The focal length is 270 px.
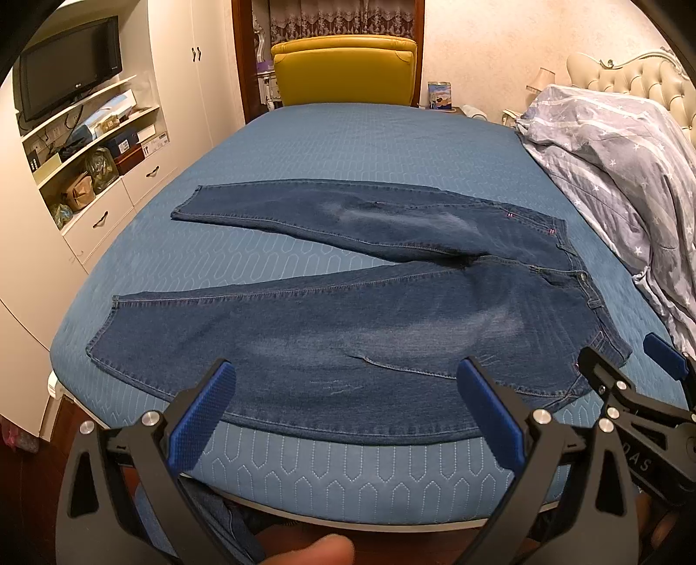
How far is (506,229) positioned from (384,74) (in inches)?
50.00

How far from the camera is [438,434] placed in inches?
9.94

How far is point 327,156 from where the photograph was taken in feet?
2.389

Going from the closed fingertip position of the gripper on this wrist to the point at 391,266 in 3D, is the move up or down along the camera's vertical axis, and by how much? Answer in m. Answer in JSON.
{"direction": "up", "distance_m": 0.068}

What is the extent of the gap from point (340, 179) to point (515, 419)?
0.642m

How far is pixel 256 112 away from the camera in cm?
208.1

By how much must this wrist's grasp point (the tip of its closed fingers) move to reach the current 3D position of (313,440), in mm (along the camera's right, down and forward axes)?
(-37, 131, 126)

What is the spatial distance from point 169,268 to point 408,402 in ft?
1.515

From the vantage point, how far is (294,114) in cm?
116.2

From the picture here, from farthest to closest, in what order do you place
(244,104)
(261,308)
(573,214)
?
1. (244,104)
2. (573,214)
3. (261,308)

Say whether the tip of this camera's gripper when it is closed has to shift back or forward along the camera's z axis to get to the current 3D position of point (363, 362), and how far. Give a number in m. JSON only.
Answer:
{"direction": "forward", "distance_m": 0.187}

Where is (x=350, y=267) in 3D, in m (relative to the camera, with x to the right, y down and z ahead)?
(0.004, -0.031, 0.426)

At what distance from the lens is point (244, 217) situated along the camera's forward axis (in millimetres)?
504

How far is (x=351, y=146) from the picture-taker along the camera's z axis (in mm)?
784

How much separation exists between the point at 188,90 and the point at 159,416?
7.202ft

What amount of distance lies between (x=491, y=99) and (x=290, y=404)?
241.2 centimetres

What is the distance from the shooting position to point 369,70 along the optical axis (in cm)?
113.0

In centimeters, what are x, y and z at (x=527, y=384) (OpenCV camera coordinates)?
(23.4, 12.7, 27.7)

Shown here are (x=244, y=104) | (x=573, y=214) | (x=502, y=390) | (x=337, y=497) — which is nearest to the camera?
(x=502, y=390)

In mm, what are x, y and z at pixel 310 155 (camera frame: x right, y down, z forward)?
(-114, -399, 739)

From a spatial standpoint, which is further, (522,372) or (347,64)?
(347,64)

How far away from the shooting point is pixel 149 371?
29.3cm

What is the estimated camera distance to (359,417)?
270 millimetres

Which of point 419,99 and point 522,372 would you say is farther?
point 419,99

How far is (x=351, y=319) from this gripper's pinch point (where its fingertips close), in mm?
226

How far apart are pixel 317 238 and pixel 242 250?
0.452 feet
